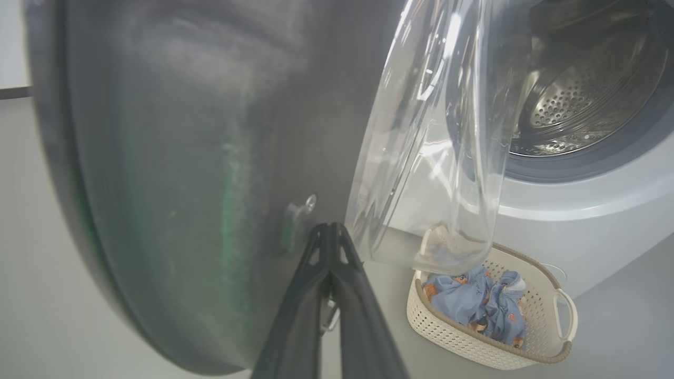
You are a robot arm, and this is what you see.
How far apart, point to point, are the surface at 565,229 and the surface at 524,256?
Answer: The vector from the surface at 565,229 to the surface at 524,256 has a length of 4.0 inches.
please estimate depth for the surface at 524,256
Answer: The camera is separated from the surface at 524,256 by 21.8 inches.
Distance from camera: which is greater, the surface at 599,151 or the surface at 565,229?
Answer: Out of the surface at 599,151 and the surface at 565,229, the one further from the camera is the surface at 565,229.
Would you say the surface at 527,300 is behind the surface at 598,199, depth-wise, from the camera's view?
Answer: yes
